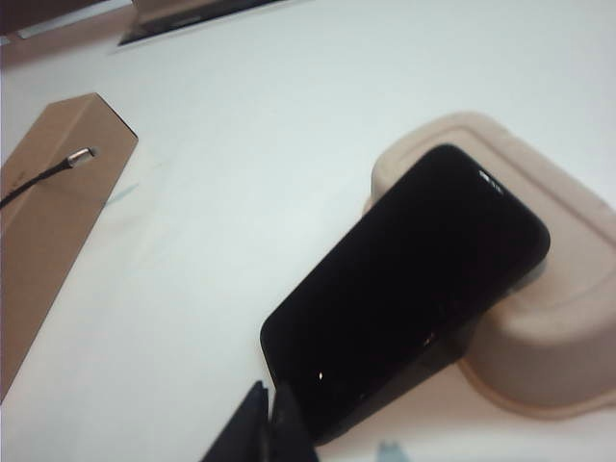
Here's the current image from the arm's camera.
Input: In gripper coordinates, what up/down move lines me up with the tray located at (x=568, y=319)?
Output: 4.4 centimeters down
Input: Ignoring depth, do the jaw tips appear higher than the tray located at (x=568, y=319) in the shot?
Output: no
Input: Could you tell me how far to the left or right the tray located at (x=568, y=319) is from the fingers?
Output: 11.2 centimeters to the right
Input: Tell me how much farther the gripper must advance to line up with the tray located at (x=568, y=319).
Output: around 7.5 centimeters
